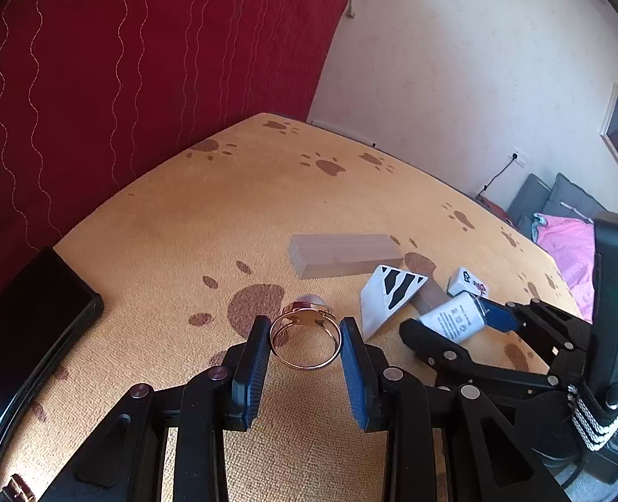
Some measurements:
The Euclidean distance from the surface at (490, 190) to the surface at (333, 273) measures 180.9cm.
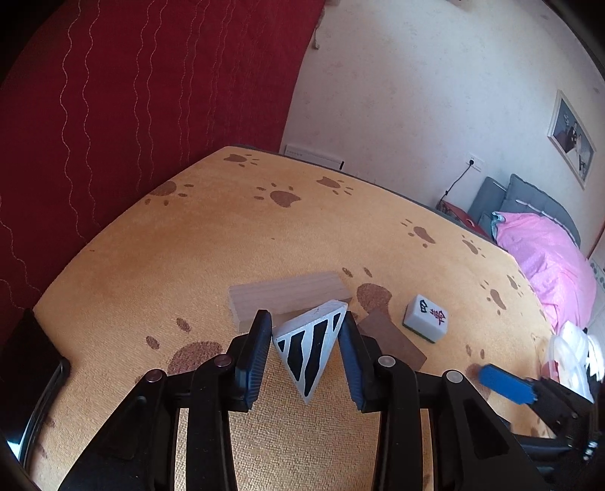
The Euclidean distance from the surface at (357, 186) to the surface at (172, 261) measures 32.9cm.
